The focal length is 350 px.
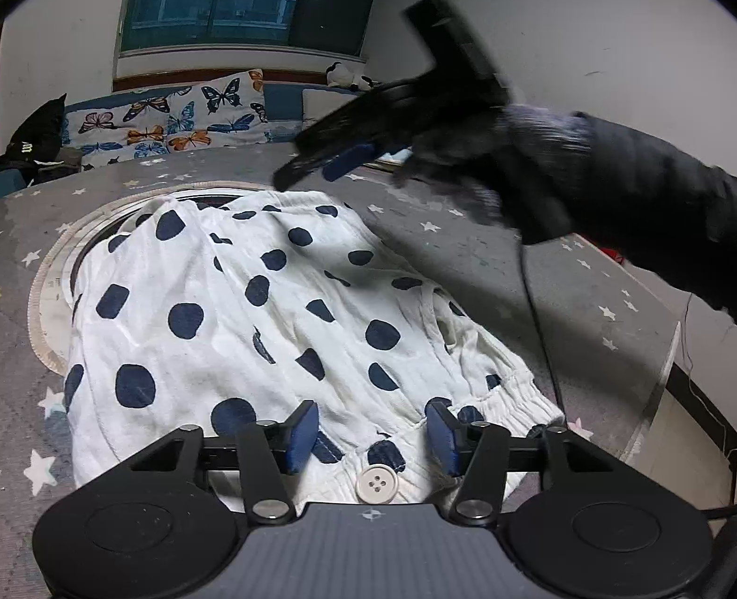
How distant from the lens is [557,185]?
0.179 metres

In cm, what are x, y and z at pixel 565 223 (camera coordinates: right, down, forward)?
(11.8, -4.8, 18.4)

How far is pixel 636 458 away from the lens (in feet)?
0.567

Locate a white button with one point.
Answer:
(376, 482)

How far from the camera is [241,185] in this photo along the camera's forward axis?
39.0 cm

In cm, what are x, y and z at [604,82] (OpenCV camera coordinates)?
(115.1, -110.9, 118.5)

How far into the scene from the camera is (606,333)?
0.290m

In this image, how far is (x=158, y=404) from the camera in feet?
0.413

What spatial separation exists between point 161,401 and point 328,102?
2157 millimetres

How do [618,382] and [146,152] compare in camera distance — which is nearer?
[618,382]

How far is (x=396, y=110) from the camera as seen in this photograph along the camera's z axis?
0.570 ft

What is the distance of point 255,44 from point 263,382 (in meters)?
2.761

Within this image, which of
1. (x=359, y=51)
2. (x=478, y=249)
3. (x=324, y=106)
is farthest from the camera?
(x=359, y=51)

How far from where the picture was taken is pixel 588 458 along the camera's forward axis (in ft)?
0.224

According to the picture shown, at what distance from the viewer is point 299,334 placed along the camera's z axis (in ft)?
0.625

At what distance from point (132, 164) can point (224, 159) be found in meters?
0.155

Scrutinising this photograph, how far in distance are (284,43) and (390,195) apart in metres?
2.678

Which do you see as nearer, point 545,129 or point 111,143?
point 545,129

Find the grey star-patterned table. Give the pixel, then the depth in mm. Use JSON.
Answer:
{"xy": [487, 257], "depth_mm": 354}
